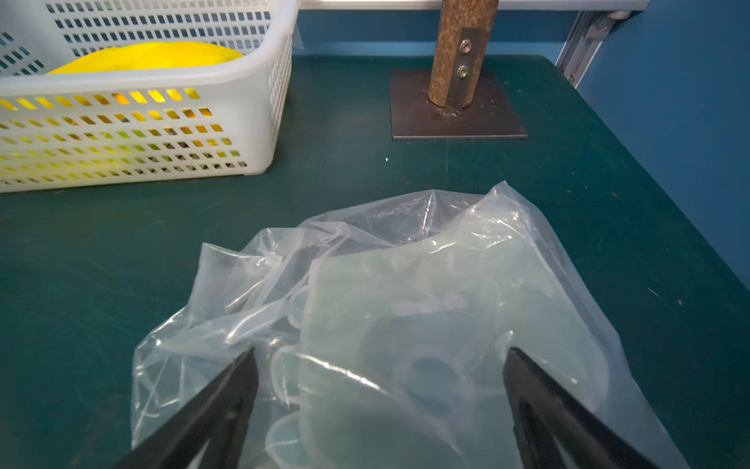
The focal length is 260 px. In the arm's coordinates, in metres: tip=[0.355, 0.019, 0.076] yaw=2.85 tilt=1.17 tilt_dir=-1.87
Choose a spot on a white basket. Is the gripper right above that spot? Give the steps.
White basket: at (108, 127)
Spot straight below the gripper: (373, 407)
Offset right in the image ~ -0.211 m
Offset up in the image ~ 0.163 m
Image right, in the arm's axes = (cos(yaw), sin(yaw)) = (cos(2.85), sin(2.85)) = (-0.958, 0.287)
Image up, in the arm's axes = (-sin(yaw), cos(yaw)) = (-0.287, -0.958)
Move = offset right * image right + offset up * image up = -0.211 * (-0.958, 0.287) + 0.163 * (-0.287, -0.958) = (0.155, -0.217) m
New position = tip + move = (0.355, 0.019) + (0.155, -0.217) = (0.510, -0.198) m
Length of the move = sqrt(0.155**2 + (-0.217)**2) = 0.267 m
Lined up (within 0.02 m)? 0.267 >= 0.02, so no
